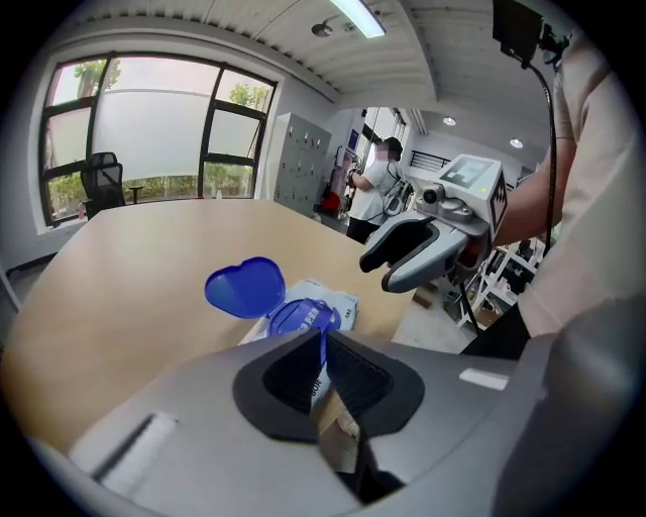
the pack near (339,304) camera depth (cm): 22.4
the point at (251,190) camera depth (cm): 259.7
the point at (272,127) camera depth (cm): 199.8
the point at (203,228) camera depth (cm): 39.8
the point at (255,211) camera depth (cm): 67.8
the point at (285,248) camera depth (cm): 42.7
